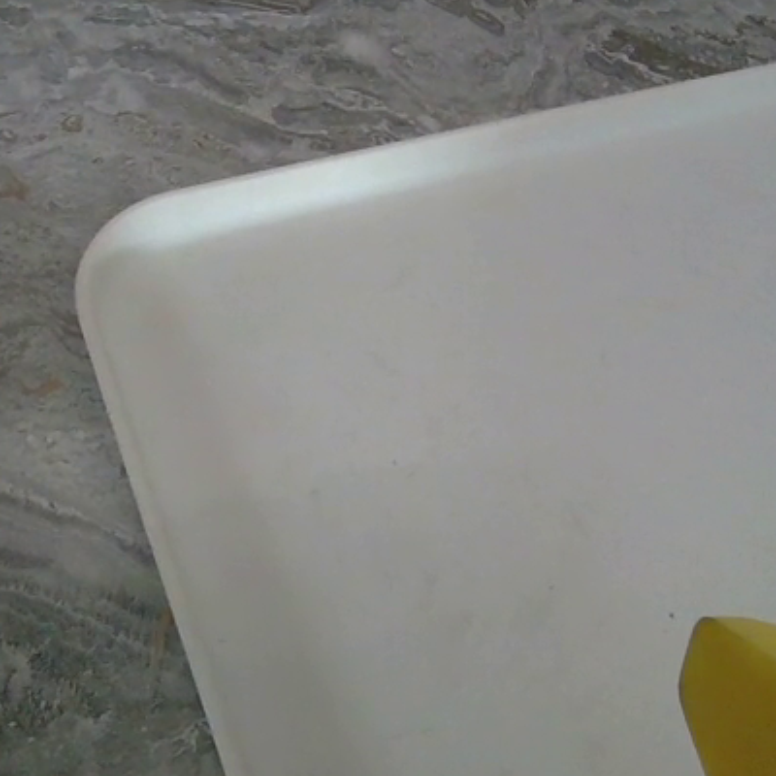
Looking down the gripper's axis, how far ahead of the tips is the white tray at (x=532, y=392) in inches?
To be level with the white tray at (x=532, y=392), the gripper must still advance 4.2 in.
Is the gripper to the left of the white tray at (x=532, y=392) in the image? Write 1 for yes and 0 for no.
1
